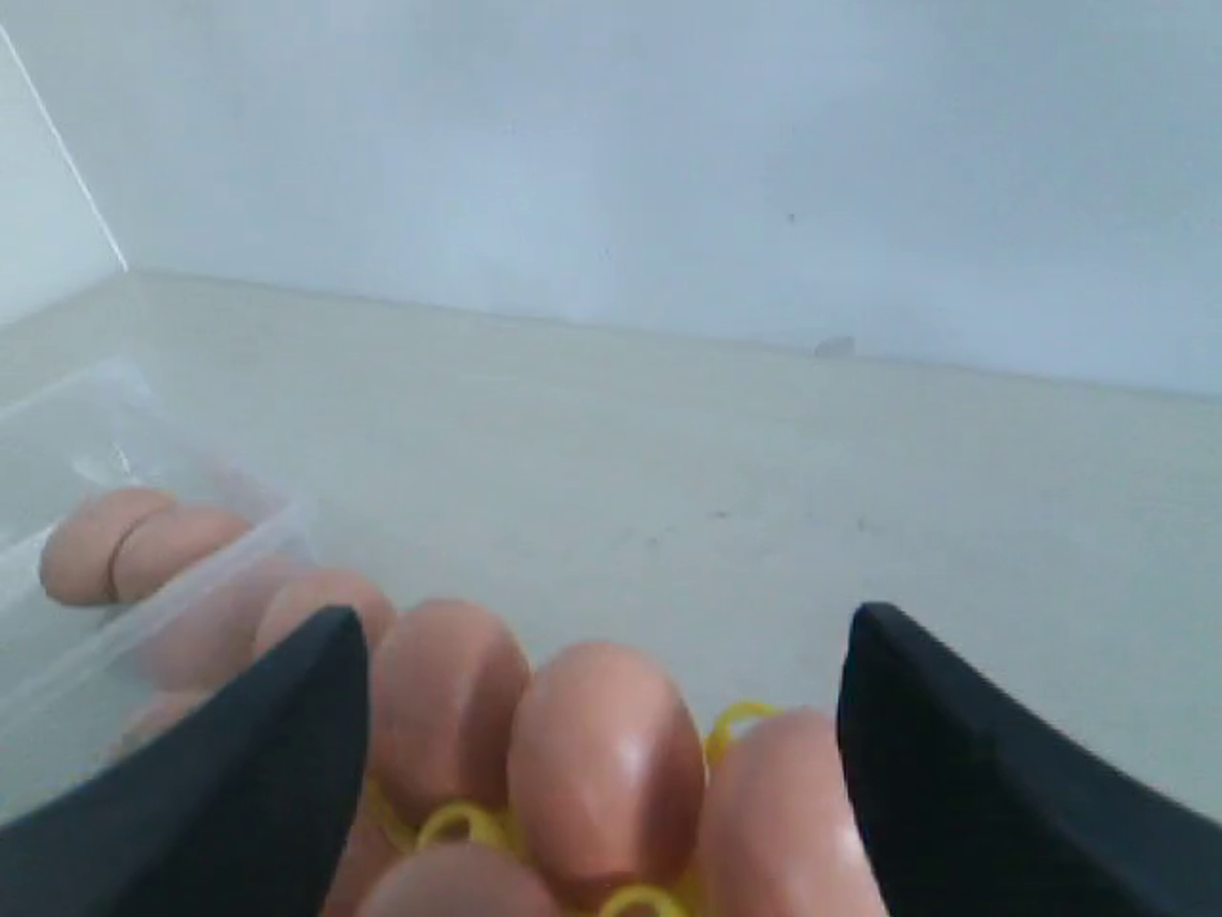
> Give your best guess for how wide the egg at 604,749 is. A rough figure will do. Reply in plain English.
Close to 4 centimetres.
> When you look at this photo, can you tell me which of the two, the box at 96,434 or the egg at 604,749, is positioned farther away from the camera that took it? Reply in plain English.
The box, by depth.
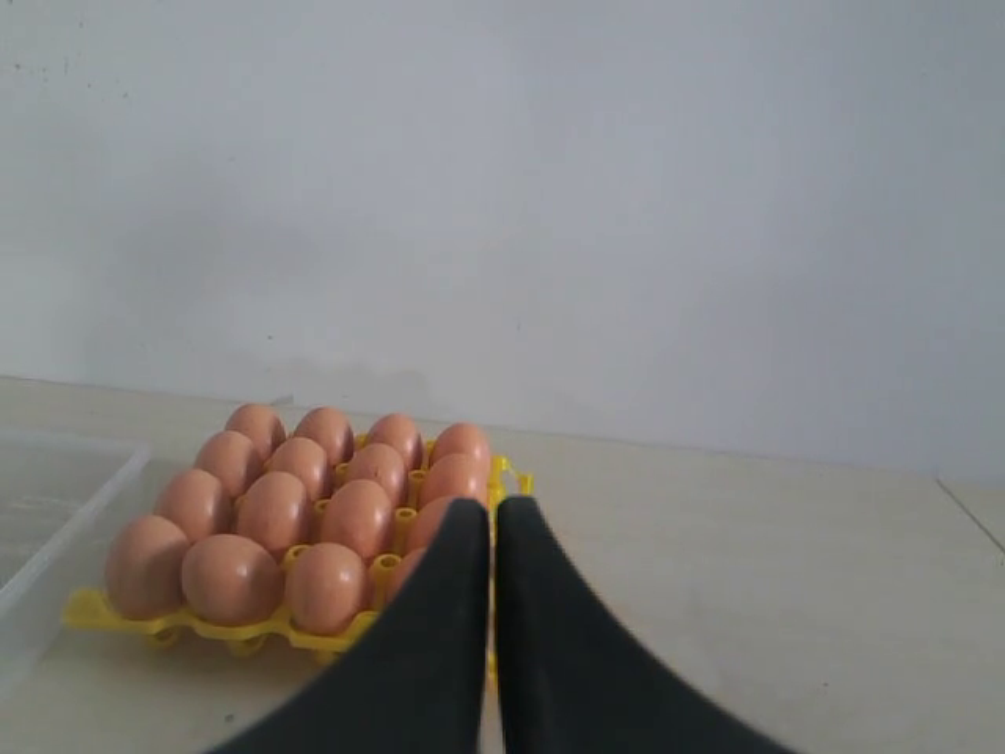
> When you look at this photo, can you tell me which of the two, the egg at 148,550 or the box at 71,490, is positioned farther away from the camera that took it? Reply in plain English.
The box, by depth.
